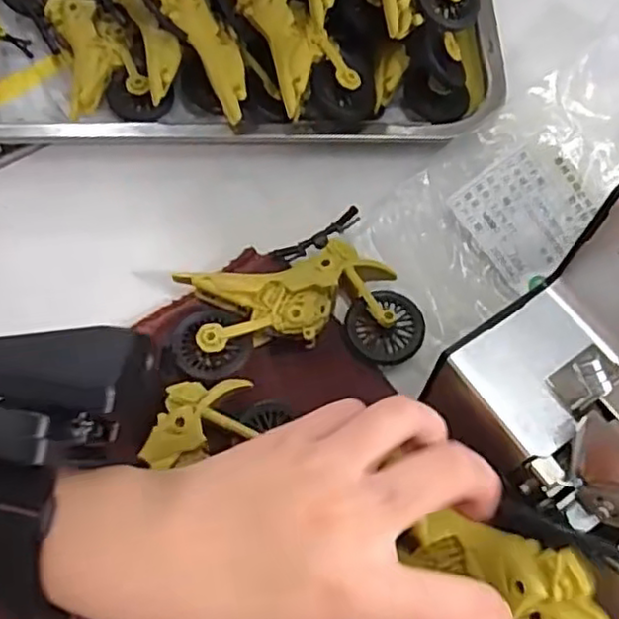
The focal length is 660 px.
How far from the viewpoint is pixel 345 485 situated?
222 mm

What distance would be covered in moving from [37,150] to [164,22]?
0.338 feet

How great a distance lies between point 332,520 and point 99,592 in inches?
3.10

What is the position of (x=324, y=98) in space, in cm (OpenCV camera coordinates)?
(0.9, -11.8, 36.8)

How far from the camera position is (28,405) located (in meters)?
0.214

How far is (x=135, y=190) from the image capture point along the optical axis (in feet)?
1.254

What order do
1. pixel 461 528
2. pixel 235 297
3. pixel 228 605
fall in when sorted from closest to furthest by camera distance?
1. pixel 228 605
2. pixel 461 528
3. pixel 235 297

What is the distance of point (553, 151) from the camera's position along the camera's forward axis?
35.5 centimetres

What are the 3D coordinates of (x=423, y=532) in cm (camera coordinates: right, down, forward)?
(4.3, 8.5, 25.3)

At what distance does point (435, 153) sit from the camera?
1.205 ft

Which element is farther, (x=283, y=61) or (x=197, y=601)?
(x=283, y=61)

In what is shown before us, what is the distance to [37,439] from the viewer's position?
209mm

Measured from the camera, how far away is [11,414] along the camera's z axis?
0.213 metres

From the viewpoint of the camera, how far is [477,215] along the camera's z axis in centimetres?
35.1

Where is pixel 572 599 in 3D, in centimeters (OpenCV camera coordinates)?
(8.9, 9.8, 22.6)

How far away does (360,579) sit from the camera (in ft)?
0.687

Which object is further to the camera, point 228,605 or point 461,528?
point 461,528

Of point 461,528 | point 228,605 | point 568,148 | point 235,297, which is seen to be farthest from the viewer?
point 568,148

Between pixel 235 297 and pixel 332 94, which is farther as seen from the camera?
pixel 332 94

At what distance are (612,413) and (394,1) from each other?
9.07 inches

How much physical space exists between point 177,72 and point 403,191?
0.492 ft

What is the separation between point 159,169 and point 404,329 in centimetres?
17.3

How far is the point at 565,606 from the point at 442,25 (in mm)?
284
